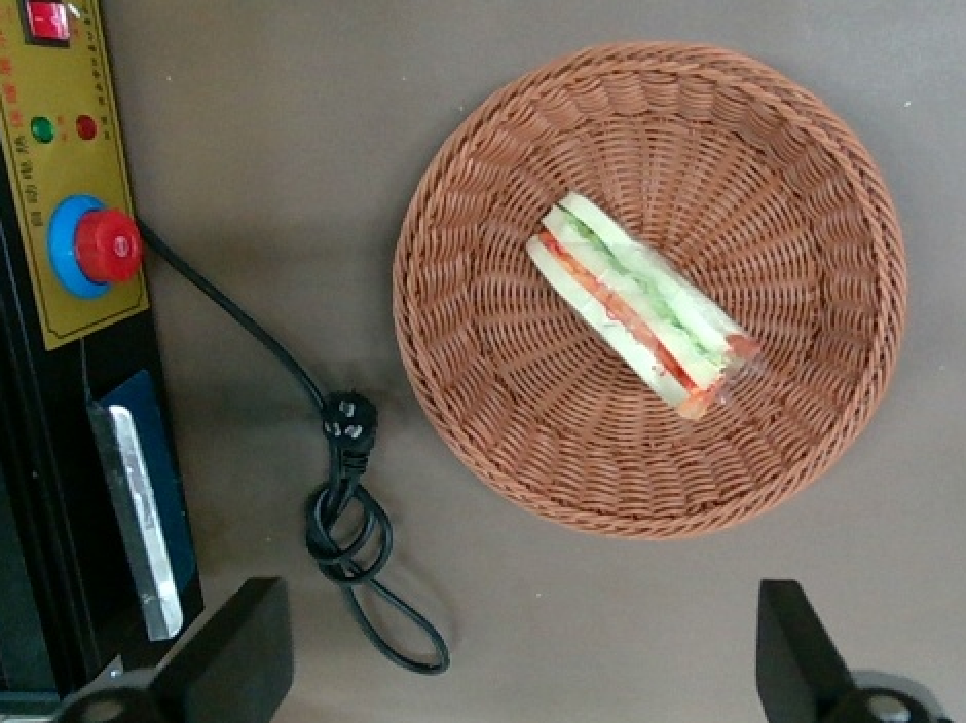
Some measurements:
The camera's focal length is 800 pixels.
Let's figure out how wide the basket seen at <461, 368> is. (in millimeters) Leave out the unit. 295
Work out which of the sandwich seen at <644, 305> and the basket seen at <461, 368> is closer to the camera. sandwich
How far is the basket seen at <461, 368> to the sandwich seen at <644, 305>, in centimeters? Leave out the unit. 14.2
